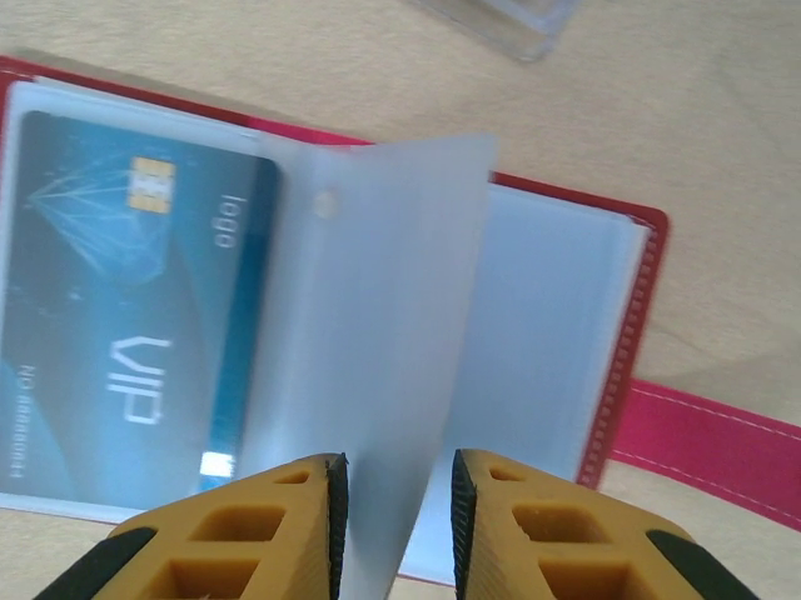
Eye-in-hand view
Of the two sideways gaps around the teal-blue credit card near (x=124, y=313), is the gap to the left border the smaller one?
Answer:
Yes.
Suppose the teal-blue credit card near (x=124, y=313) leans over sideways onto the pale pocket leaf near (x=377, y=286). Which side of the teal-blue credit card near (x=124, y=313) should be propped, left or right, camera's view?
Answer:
Right.
